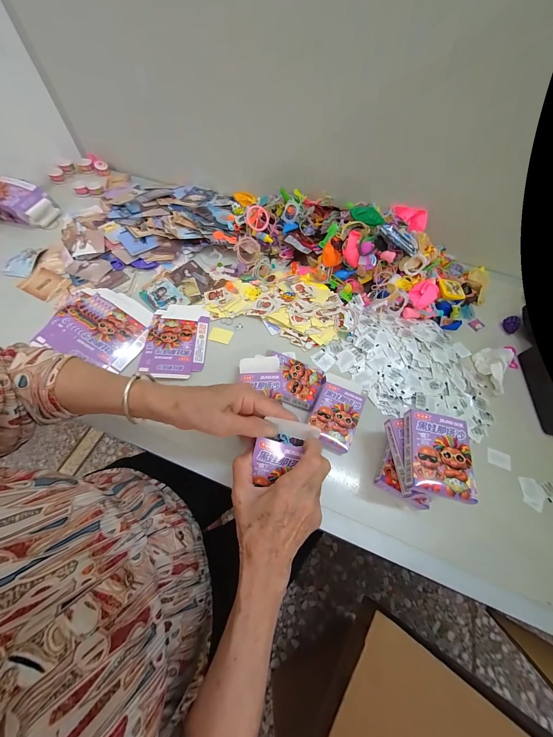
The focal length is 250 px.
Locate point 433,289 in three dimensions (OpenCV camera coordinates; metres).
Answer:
(0.279, -0.140, 0.450)

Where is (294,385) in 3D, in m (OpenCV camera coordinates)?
(0.028, 0.026, 0.394)

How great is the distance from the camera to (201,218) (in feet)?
1.875

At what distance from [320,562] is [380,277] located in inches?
34.12

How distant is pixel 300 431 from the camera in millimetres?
285

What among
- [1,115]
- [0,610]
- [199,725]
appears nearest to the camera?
[0,610]

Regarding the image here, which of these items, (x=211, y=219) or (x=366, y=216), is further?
(x=211, y=219)

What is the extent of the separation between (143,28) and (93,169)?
474 millimetres

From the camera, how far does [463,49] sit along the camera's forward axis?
35.5 cm

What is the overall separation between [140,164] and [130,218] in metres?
0.207

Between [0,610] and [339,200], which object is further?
[339,200]

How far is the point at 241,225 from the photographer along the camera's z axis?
0.575 m

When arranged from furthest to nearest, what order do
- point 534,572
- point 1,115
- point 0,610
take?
point 1,115 > point 534,572 > point 0,610

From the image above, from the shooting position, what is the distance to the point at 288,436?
0.294 meters

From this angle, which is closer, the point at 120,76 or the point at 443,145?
the point at 120,76

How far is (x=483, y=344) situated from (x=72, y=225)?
0.907 meters

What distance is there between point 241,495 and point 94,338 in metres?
0.348

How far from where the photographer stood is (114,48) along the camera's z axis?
15.10 inches

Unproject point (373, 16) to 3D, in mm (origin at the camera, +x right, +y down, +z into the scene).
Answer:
(110, -401, 287)

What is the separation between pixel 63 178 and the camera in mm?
682

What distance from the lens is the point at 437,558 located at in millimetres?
313

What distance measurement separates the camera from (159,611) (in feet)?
0.837

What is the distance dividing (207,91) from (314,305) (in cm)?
44.4
